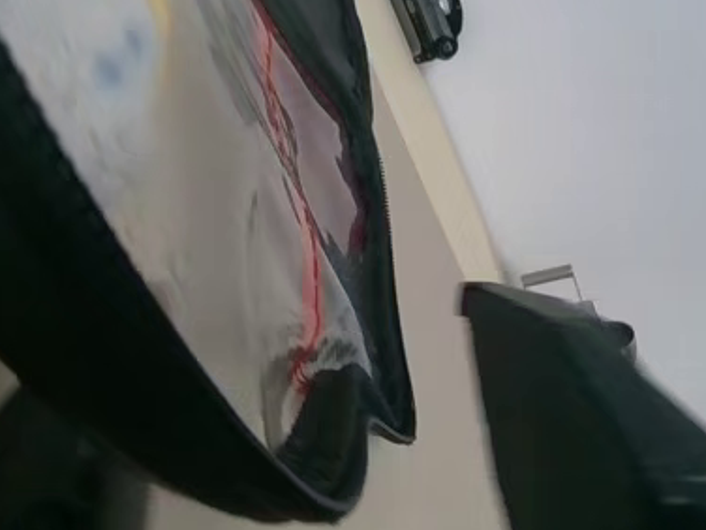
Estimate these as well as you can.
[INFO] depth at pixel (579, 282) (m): 0.749
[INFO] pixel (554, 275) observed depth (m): 0.724
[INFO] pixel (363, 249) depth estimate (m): 0.268
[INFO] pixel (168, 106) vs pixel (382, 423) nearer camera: pixel (168, 106)
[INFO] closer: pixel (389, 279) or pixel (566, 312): pixel (566, 312)
